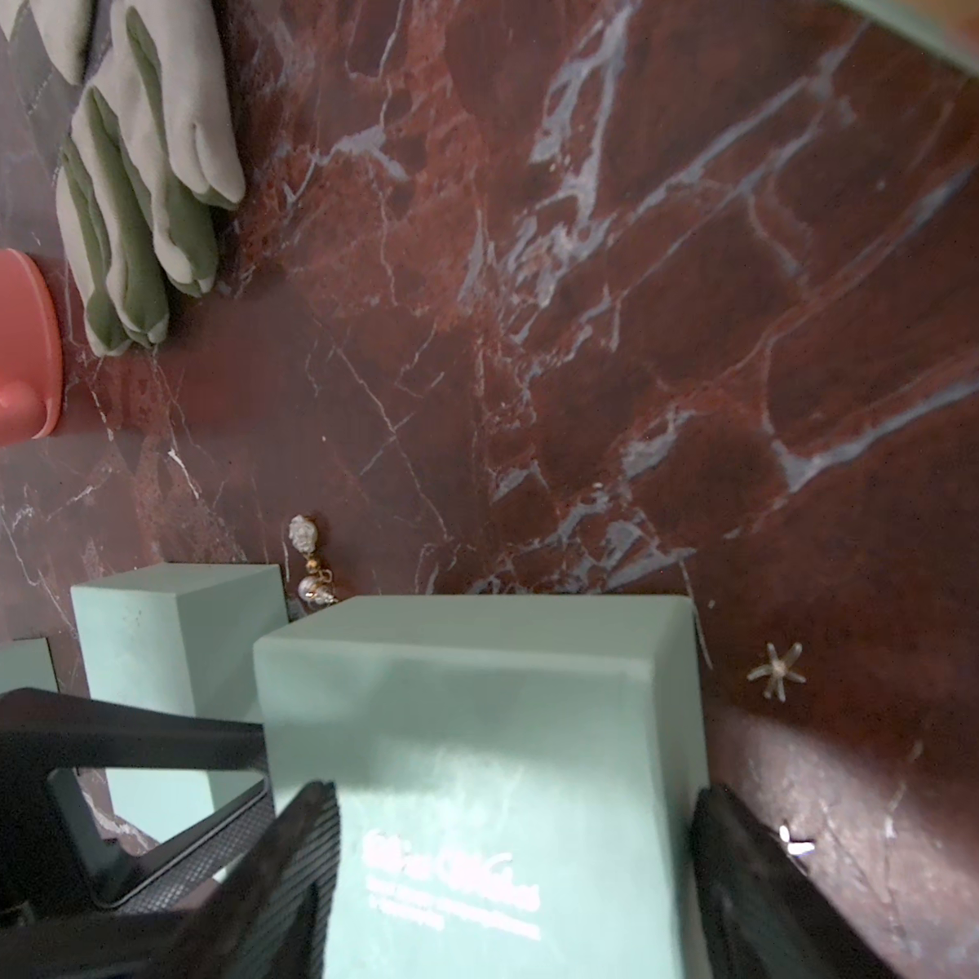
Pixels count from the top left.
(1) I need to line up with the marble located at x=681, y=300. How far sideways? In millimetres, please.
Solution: Right: 33 millimetres
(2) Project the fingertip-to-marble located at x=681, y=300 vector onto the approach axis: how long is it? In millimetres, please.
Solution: Approx. 49 millimetres
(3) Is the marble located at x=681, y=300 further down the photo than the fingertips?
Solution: No
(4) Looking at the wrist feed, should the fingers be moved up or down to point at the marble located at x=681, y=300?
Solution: Up
